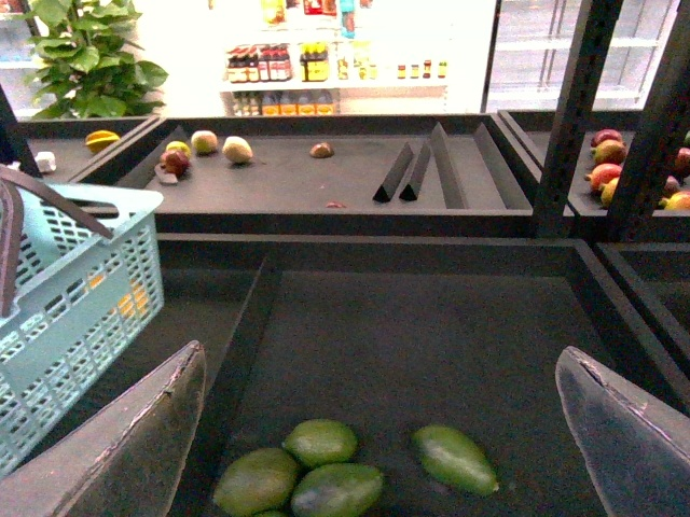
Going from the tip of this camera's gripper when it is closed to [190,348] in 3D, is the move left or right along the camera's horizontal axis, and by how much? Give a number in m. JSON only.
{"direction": "left", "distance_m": 0.042}

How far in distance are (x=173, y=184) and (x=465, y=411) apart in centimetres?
99.0

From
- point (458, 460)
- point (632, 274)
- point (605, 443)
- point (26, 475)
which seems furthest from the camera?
point (632, 274)

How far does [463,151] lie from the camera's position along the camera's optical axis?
135.3 centimetres

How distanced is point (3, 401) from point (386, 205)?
0.831 m

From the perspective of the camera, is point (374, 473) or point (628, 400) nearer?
point (628, 400)

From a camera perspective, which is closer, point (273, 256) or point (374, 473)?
point (374, 473)

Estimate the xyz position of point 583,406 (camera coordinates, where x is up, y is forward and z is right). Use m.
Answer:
(-0.030, 0.090, 0.050)

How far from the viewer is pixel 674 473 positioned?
69 millimetres

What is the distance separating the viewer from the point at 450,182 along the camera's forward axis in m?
1.134

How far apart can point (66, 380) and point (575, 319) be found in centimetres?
74.1

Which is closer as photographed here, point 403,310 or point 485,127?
point 403,310

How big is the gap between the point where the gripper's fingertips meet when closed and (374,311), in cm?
64.1

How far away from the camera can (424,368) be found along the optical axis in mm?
627

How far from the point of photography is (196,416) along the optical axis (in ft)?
0.312

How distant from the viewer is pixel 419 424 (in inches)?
21.36

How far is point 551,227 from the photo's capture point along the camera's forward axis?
31.56 inches

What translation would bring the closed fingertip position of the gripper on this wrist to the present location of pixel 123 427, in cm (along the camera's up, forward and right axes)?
(-0.5, -3.0, -4.5)

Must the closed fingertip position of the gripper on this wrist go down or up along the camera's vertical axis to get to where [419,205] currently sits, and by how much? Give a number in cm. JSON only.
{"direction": "up", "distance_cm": 16.8}

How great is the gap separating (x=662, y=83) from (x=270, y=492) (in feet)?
2.575

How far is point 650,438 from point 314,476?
0.440 metres

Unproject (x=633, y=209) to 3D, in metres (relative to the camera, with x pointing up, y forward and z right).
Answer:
(0.096, 0.753, 0.509)

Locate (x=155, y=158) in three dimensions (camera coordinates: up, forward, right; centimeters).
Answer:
(33.3, 135.5, -60.2)

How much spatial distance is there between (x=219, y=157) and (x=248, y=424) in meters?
1.029

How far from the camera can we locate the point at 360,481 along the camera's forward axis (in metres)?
0.447

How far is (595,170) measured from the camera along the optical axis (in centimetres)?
104.8

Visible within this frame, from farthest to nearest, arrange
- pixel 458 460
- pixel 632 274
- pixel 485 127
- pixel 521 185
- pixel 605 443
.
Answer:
pixel 485 127, pixel 521 185, pixel 632 274, pixel 458 460, pixel 605 443
